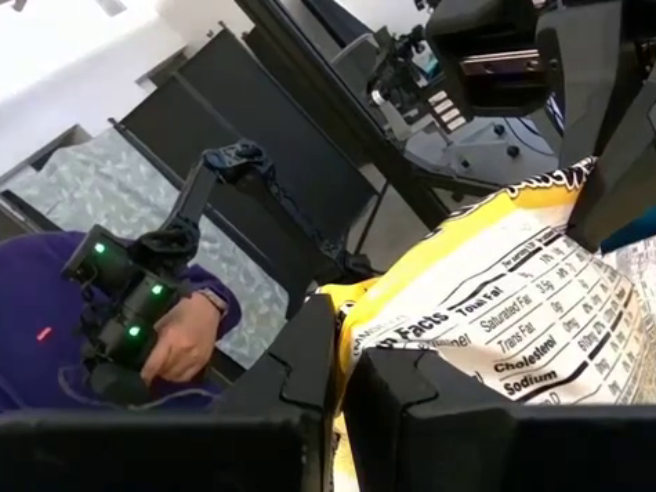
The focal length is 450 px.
What depth does the camera see pixel 437,267 at, in cm?
about 11 centimeters

What's the range from the camera to pixel 363,246, in cm?
about 337 centimeters

i need the depth for pixel 203,107
In cm, please.
about 303 centimeters

Assess if pixel 506,270 is at a larger distance from the camera than pixel 510,136.
no

How far away from the viewer does pixel 333,173 sit, in cm?
about 344 centimeters

What distance is pixel 300,303 from the camera at, in cm?
about 317 centimeters

How far is pixel 510,136 from pixel 203,107, in cm?
about 201 centimeters

